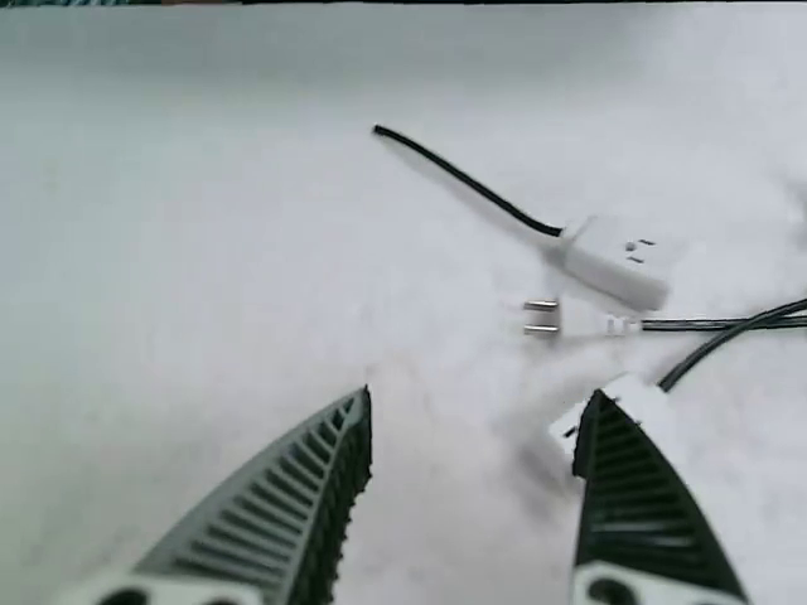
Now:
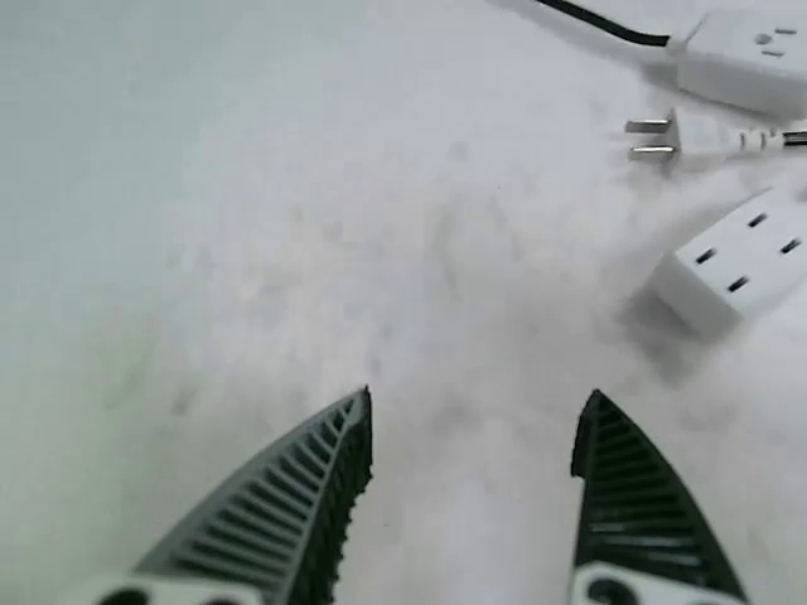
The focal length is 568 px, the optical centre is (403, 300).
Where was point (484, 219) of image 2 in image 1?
[401, 371]
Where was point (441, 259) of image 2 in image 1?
hidden
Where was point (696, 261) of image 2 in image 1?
[564, 435]
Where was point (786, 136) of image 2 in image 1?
[643, 323]
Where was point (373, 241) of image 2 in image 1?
[303, 381]
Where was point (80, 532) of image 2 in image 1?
out of view
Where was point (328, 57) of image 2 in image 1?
[276, 200]
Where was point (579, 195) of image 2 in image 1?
[481, 358]
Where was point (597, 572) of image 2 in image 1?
on the gripper
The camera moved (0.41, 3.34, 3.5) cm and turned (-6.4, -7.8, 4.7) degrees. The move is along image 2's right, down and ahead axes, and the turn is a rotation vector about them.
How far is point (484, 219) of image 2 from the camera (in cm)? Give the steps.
Same point in image 1: (401, 371)
Lens distortion: small
With the camera's turn undone = (401, 371) rotated by (6.4, 7.8, -4.7) degrees = (482, 304)
Parallax in y = 304 − 219 = 85 px
Pixels from centre = 304 − 300 = 4 px
Depth = (focal length × move down − pixels from centre × move ahead) ÷ parallax = (568 × 3.34 − 4 × 3.5) ÷ 85 = (1897.12 − 14) ÷ 85 = 1883.12 ÷ 85 = 22.2 cm
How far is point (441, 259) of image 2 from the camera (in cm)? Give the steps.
Same point in image 1: hidden, so can't triangulate
Estimated depth ≈ 21.6 cm
